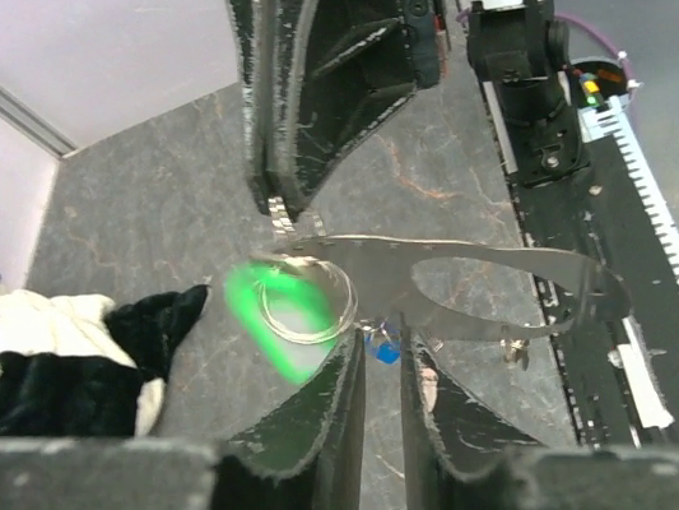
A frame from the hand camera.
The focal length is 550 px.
1. closer to camera: point (296,142) or point (26,125)?
Point (296,142)
2. In terms of distance to the camera, which is greater: point (297,176) or point (237,348)?
Point (237,348)
3. Give me the range from the camera to point (189,221).
0.761 m
4. Please report the distance between the lens and point (55,412).
0.514 m
5. Could you tell me how far apart point (548,68) and point (237,348) really are?
0.428 m
